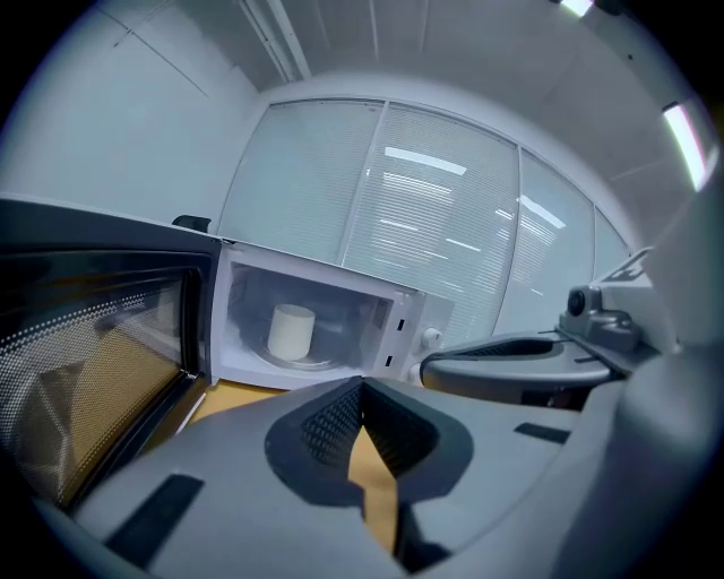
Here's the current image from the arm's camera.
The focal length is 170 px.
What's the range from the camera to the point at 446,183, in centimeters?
Estimated at 96.2 centimeters.

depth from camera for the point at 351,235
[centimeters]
It's roughly 105.1 centimeters from the lens.

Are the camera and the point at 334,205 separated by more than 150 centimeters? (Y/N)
N.

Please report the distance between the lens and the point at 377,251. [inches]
41.0 inches from the camera.

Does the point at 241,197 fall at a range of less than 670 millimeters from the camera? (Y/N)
N.

